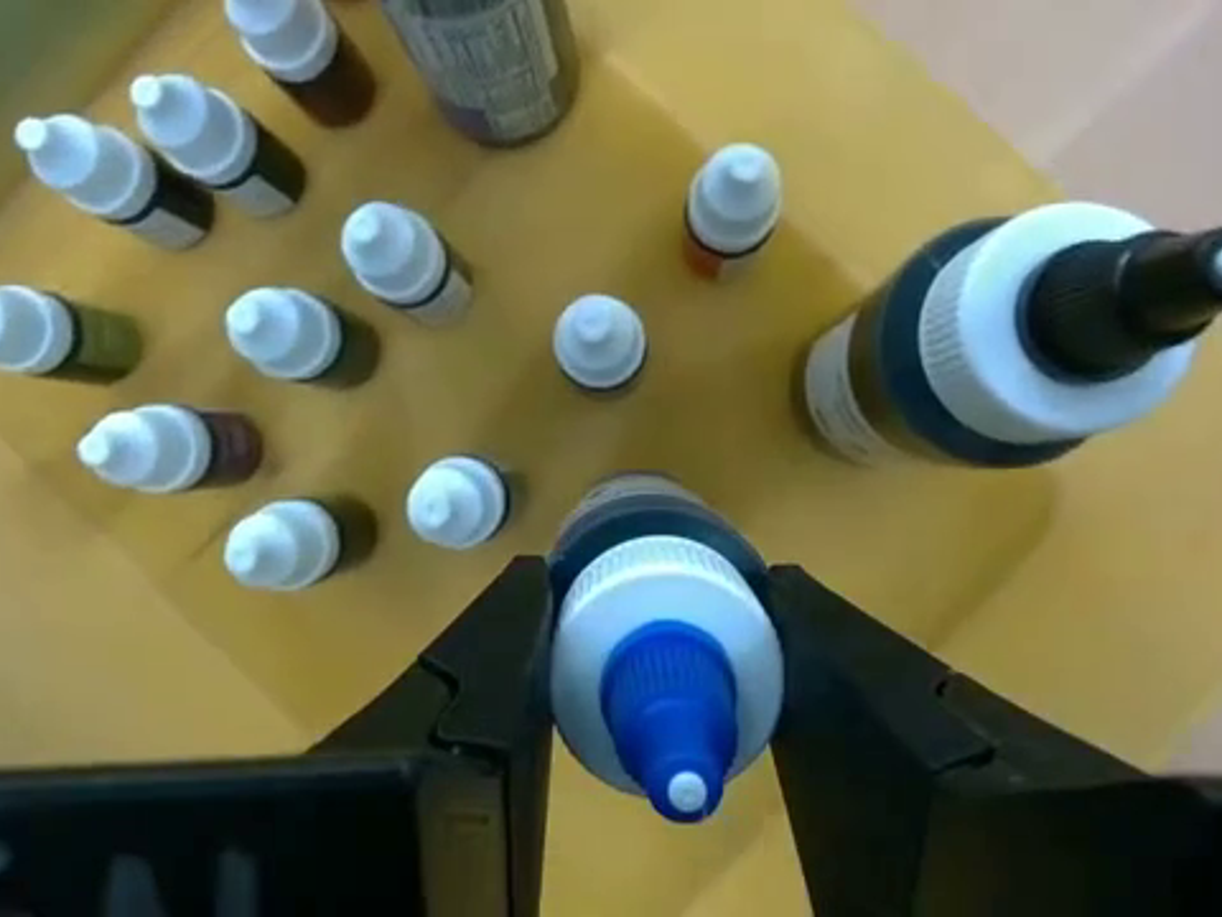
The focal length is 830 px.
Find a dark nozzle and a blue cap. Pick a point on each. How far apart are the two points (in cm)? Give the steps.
Dark nozzle: pixel (1129, 294), depth ≈ 7.9 cm
Blue cap: pixel (665, 683), depth ≈ 7.7 cm
Gap across the image ≈ 5.8 cm
Depth gap = 7.9 − 7.7 = 0.2 cm
Straight-line distance = √(gap across the image² + depth gap²) = √(5.8² + 0.2²) = 5.8 cm
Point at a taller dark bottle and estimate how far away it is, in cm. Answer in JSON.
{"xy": [490, 47], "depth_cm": 14.6}
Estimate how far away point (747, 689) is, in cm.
8.5
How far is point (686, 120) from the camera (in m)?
0.192
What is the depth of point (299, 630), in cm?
19.9
